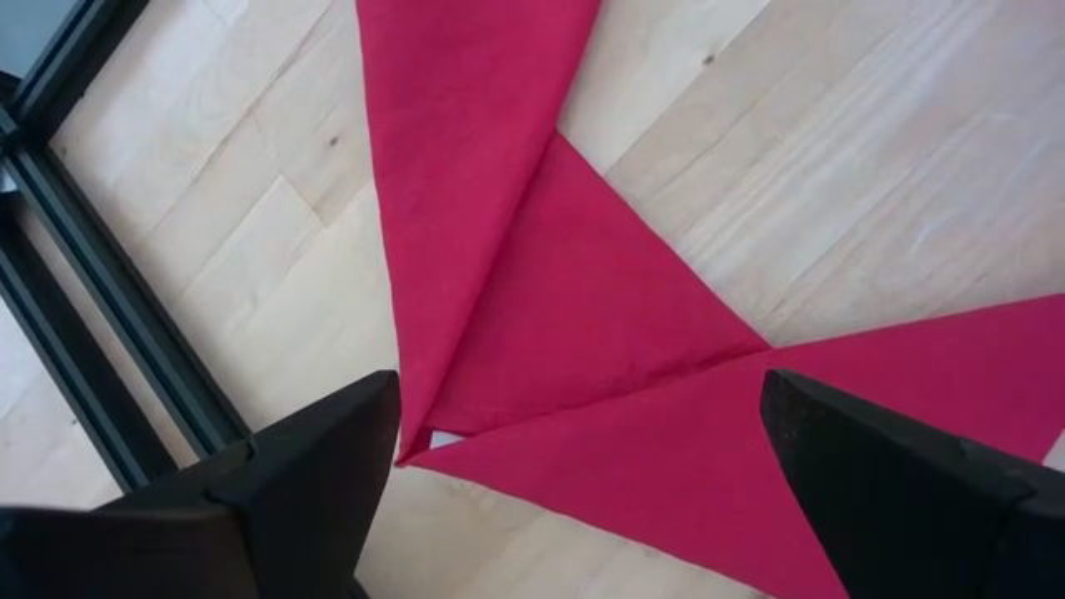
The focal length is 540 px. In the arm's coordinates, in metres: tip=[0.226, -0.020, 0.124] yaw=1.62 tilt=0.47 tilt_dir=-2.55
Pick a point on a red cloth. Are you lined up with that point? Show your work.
Red cloth: pixel (583, 360)
Spot straight below the gripper: (637, 362)
Error right in the picture ≈ -0.024 m
Error up in the picture ≈ 0.001 m
Picture right, in the arm's axes = (cos(yaw), sin(yaw)) = (cos(1.62), sin(1.62)) = (-0.049, 0.999)
Picture up, in the arm's axes = (-sin(yaw), cos(yaw)) = (-0.999, -0.049)
Move = error right · picture right + error up · picture up = -0.024 · (-0.049, 0.999) + 0.001 · (-0.999, -0.049) = (0.000, -0.024) m
Goal = tip + move = (0.226, -0.020) + (0.000, -0.024) = (0.226, -0.044) m
Length of the move = √(0.000² + (-0.024)²) = 0.024 m
Lined up (within 0.02 m)? 0.024 ≥ 0.02, so no
